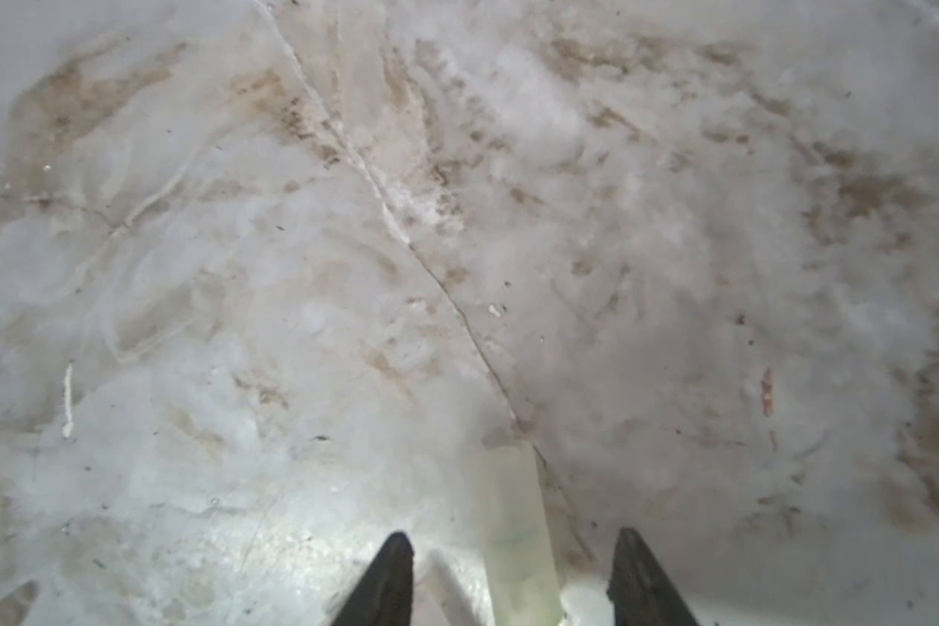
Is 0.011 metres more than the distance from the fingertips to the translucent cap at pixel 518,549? no
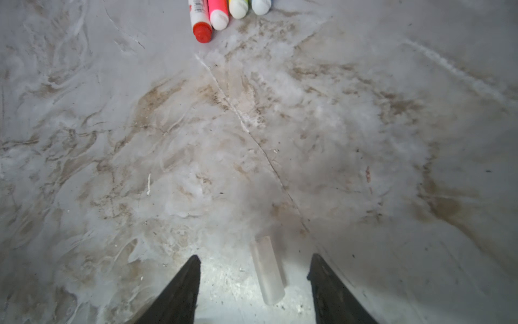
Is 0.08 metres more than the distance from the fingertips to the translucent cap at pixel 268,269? yes
